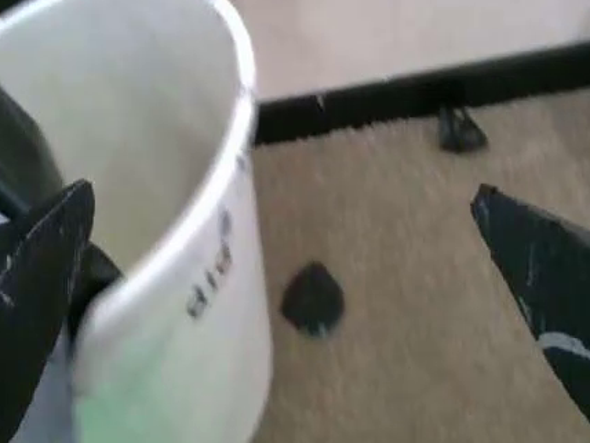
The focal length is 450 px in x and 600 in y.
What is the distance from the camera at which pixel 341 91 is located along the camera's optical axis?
56.3 centimetres

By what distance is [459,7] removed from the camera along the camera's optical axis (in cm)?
51.1

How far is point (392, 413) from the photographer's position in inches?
16.88

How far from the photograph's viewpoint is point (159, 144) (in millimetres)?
392

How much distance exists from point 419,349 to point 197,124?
10.47 inches

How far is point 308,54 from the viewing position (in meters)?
0.530

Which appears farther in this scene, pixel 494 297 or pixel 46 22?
pixel 494 297

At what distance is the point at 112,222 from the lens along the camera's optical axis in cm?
41.4

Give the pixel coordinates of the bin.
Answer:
(170, 211)

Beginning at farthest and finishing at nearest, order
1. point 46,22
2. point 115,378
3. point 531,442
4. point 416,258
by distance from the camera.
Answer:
point 416,258 > point 531,442 > point 46,22 > point 115,378

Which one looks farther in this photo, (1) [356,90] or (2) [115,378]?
(1) [356,90]

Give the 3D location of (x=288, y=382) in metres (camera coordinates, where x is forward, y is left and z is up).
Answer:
(0.449, 0.008, -0.118)

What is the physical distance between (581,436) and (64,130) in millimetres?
475

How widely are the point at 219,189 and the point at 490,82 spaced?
46.4 cm

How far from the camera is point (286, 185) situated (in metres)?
0.567

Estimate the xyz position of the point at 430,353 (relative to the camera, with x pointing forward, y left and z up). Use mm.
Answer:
(451, -127, -93)

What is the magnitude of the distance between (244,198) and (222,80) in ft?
0.302

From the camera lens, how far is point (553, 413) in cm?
41.7
